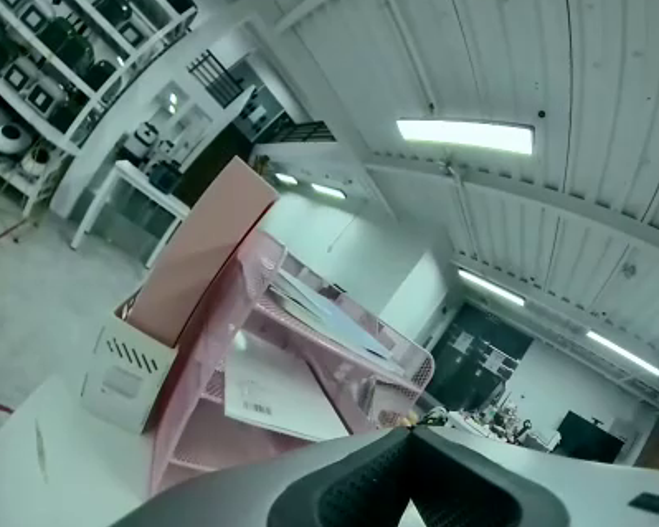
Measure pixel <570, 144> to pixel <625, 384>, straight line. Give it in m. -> roughly 4.02 m
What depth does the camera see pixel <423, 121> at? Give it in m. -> I'd estimate 1.84 m.
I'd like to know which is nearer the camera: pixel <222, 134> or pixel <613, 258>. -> Pixel <613, 258>, I think.
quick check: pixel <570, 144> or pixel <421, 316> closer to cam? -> Pixel <570, 144>, by the look of it.
